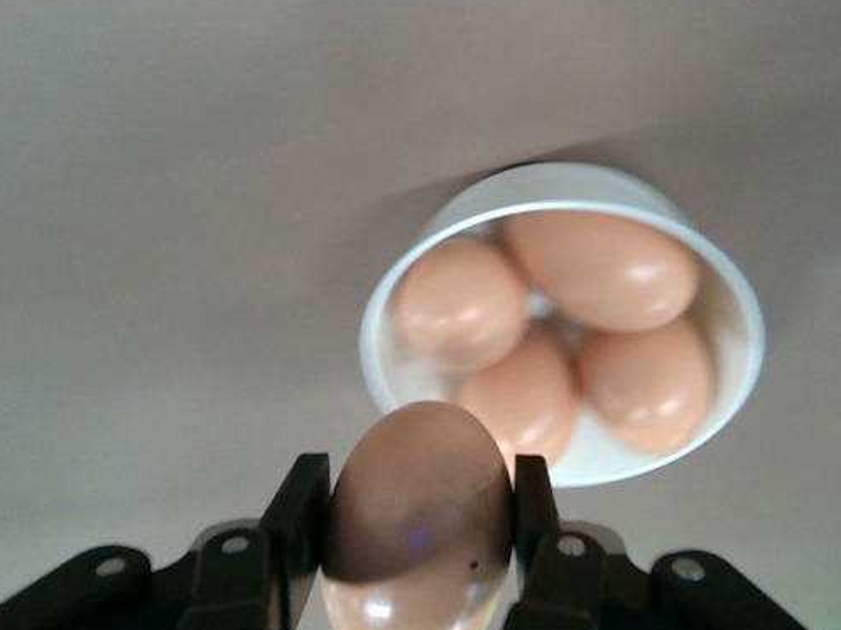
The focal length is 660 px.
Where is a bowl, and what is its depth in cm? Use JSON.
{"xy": [401, 377], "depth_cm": 22.1}
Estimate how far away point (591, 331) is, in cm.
21.7
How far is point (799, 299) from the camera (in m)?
0.24
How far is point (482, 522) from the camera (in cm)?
13.9
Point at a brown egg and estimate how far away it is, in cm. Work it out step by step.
Pixel: (649, 380)
Edges: (587, 399), (712, 380)
Size in the image = √((712 − 587)² + (399 − 380)²) = 126 px
True size ≈ 4.0 cm
Depth = focal length × true size ÷ size in the image = 660 × 4.0 ÷ 126 = 21.0 cm
